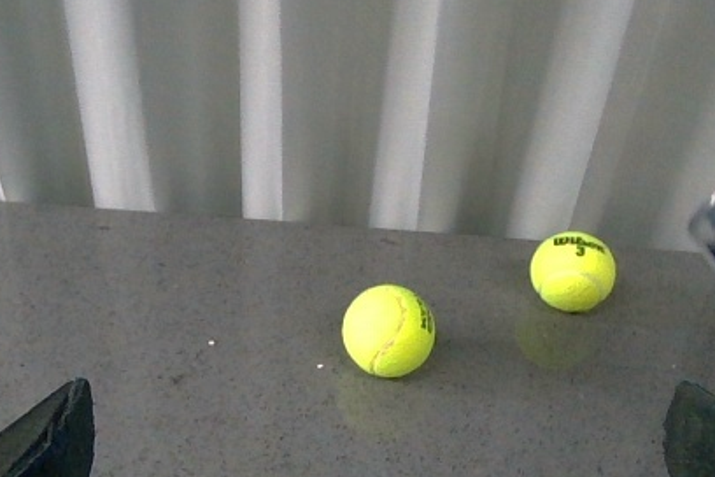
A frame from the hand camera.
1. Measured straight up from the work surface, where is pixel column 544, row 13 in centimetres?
21.9 centimeters
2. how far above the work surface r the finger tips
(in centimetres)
26.4 centimeters
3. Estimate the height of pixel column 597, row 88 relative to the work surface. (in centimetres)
16.3 centimeters
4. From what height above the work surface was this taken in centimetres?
33.4 centimeters
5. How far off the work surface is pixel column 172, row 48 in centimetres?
16.6 centimeters
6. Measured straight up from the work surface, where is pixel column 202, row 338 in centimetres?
0.0 centimeters
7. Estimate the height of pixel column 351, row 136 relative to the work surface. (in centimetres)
9.2 centimeters
